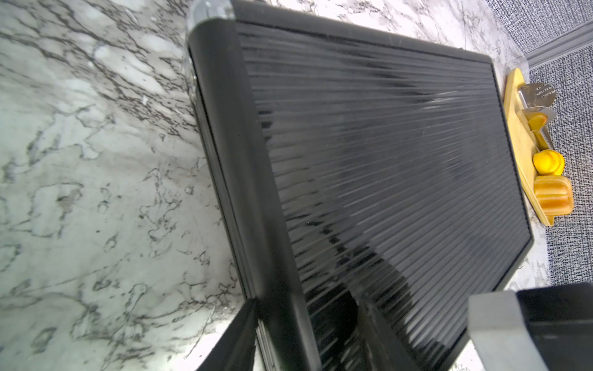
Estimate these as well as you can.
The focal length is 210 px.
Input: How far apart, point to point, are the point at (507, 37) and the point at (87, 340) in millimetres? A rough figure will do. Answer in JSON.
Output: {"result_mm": 808}
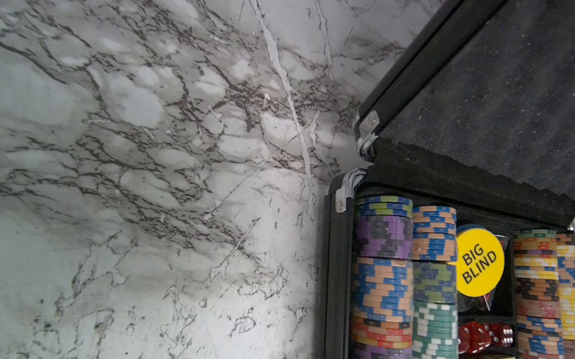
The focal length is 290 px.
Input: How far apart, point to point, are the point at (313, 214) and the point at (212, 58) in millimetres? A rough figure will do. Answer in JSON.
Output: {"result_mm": 111}
